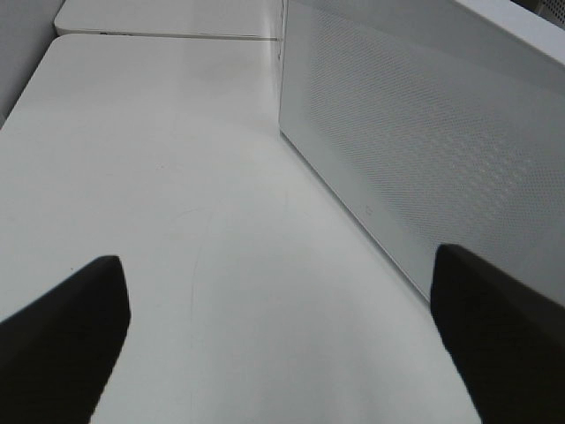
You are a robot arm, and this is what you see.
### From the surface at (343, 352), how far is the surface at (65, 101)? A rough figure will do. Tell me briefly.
Going straight from the surface at (343, 352) to the surface at (65, 101) covers 47 cm.

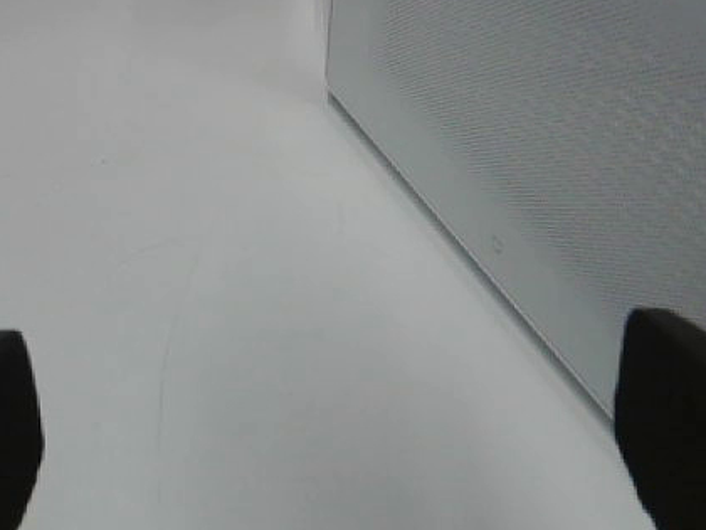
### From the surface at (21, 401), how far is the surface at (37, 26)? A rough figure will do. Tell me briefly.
Going straight from the surface at (21, 401) to the surface at (37, 26) covers 52 cm.

